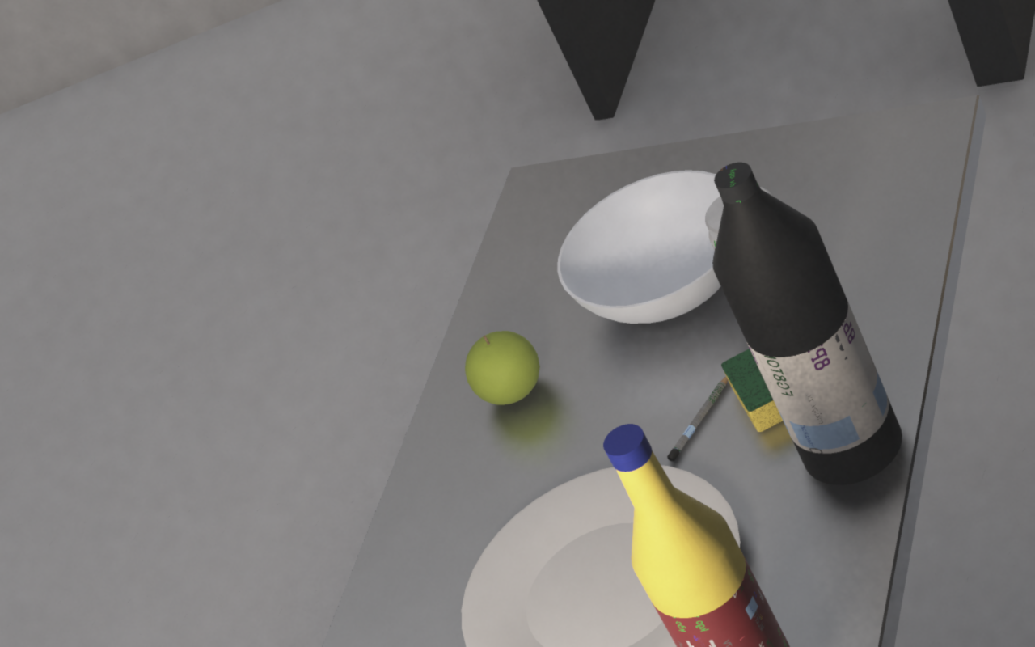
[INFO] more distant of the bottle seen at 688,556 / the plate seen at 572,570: the plate
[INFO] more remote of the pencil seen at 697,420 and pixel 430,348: pixel 430,348
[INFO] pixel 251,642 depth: 9.4 ft
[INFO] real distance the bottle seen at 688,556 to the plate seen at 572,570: 1.1 ft
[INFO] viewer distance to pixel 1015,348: 8.8 ft
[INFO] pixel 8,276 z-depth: 12.6 ft
